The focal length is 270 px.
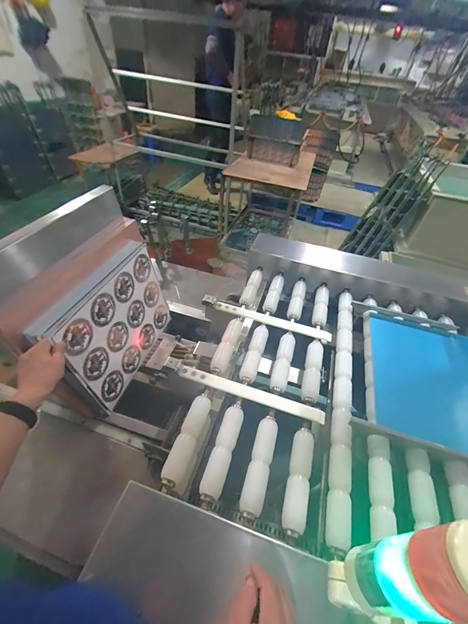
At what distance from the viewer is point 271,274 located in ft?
3.40

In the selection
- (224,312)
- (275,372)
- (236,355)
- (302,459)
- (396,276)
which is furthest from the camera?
(396,276)

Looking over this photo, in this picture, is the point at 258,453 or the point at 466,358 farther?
the point at 466,358

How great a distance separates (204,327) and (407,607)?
92.2 centimetres

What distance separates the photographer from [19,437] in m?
0.46

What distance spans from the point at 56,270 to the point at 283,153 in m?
1.96

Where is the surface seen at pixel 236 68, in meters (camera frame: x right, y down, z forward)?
(0.016, -1.458, 1.633)

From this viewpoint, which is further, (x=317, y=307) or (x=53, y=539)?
(x=317, y=307)

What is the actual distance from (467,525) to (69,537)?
2.454ft

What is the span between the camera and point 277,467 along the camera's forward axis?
56.2 centimetres

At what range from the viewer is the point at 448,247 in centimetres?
185.9

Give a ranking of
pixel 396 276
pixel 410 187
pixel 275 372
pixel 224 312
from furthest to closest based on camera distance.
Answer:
pixel 410 187, pixel 396 276, pixel 224 312, pixel 275 372

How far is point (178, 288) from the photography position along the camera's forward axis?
1.19 metres

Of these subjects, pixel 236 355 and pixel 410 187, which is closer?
pixel 236 355

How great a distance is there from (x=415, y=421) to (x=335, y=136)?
2.22m

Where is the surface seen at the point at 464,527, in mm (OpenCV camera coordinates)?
(155, 146, 184)

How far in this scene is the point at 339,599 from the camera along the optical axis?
28.2 centimetres

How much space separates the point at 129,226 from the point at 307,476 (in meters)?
0.82

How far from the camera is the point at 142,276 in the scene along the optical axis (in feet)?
2.83

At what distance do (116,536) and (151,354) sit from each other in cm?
56.0

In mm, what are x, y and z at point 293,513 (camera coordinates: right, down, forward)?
(110, 372, 504)

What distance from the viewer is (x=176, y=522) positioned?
1.413 ft

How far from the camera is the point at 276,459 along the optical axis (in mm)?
573
